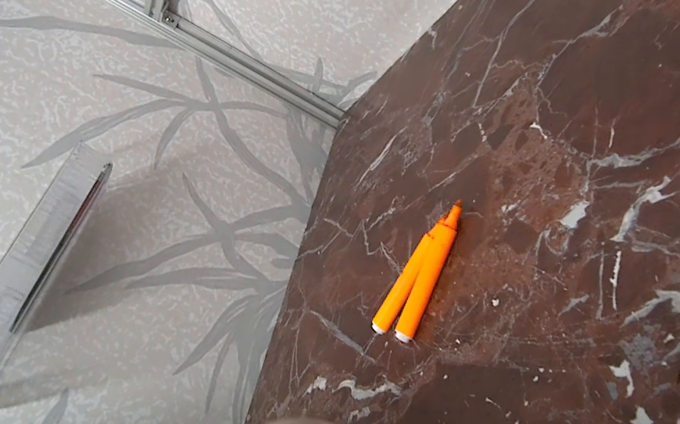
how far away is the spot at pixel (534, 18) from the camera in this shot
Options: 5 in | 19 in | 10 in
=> 19 in
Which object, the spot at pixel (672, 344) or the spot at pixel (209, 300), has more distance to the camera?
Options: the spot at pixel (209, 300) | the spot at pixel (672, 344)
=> the spot at pixel (209, 300)
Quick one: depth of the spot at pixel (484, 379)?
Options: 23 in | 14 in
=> 14 in
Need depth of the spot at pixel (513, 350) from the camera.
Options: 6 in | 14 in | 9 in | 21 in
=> 14 in
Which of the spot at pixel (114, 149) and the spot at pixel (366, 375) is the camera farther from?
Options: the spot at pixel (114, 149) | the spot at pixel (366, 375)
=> the spot at pixel (114, 149)
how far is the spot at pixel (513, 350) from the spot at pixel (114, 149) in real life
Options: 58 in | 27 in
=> 27 in
